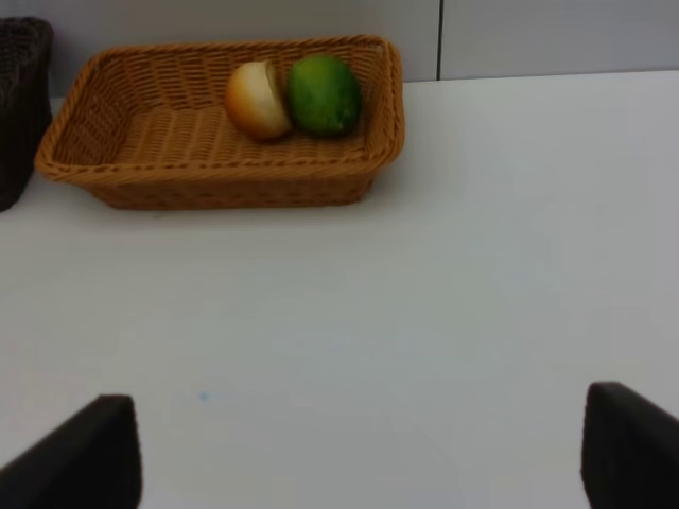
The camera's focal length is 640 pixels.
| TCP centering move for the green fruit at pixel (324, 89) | 0.014 m to the left, 0.002 m up |
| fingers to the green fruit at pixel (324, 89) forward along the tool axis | 0.436 m |
